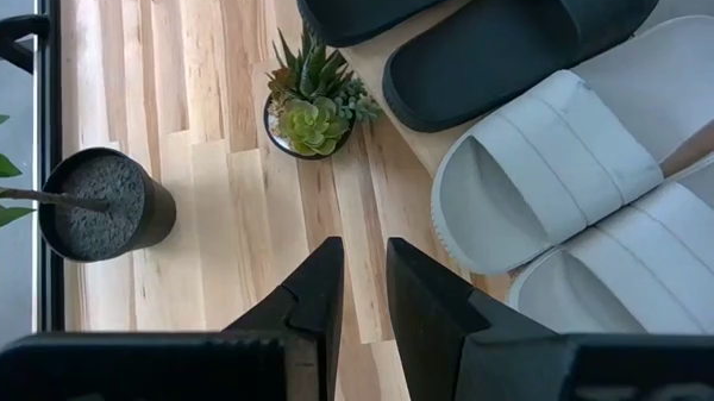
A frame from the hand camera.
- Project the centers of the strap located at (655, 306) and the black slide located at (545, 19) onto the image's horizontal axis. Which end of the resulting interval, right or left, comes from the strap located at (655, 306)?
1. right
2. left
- 1. right
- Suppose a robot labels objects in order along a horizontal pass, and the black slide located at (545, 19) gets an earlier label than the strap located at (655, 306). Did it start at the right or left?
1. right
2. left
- 2. left
